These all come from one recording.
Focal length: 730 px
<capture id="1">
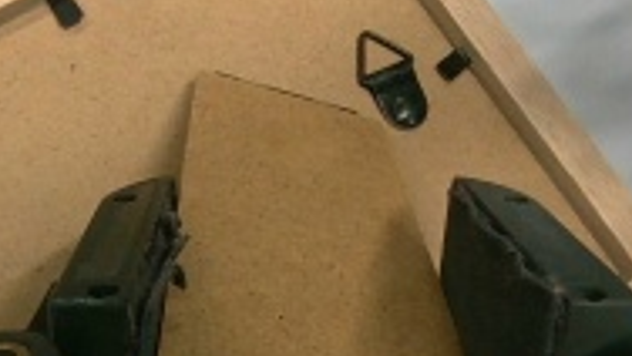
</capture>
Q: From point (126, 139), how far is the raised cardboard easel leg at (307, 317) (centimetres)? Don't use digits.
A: Four centimetres
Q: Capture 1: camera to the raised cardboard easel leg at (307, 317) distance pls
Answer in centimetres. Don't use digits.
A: Nine centimetres
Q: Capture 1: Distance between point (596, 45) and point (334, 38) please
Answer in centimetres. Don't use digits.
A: Ten centimetres
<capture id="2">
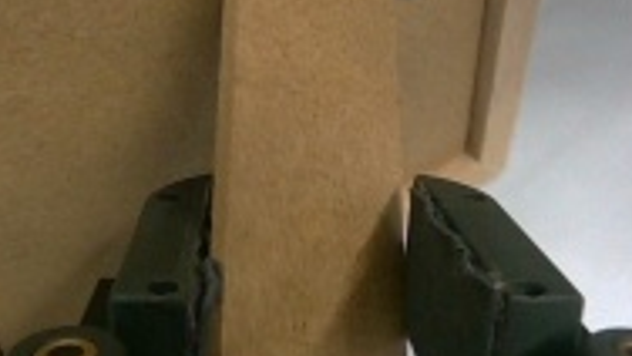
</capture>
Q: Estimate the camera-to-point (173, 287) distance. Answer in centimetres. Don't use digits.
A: Seven centimetres
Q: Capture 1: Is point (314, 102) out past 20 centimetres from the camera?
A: Nope
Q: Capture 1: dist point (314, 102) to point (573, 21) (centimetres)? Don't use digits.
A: Twelve centimetres
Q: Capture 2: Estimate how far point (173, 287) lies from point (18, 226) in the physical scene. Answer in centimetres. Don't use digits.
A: Five centimetres
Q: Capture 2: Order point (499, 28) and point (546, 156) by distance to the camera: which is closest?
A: Point (499, 28)
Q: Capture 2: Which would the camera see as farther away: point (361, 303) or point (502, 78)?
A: Point (502, 78)
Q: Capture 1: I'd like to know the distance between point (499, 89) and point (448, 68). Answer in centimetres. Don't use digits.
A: One centimetre
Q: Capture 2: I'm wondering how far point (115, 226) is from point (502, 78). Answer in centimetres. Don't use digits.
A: Nine centimetres
